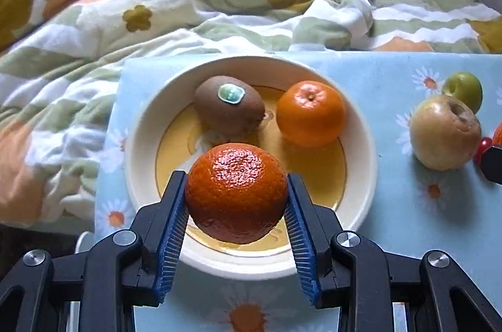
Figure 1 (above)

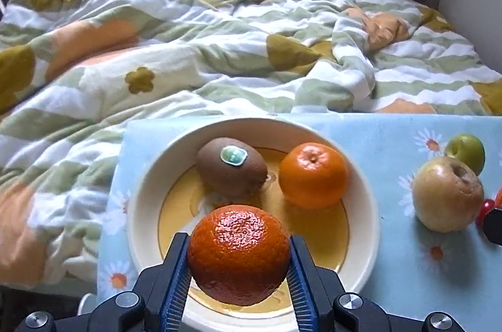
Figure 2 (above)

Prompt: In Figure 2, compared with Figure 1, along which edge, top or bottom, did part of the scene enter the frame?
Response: Top

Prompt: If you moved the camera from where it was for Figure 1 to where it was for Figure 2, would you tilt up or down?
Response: Up

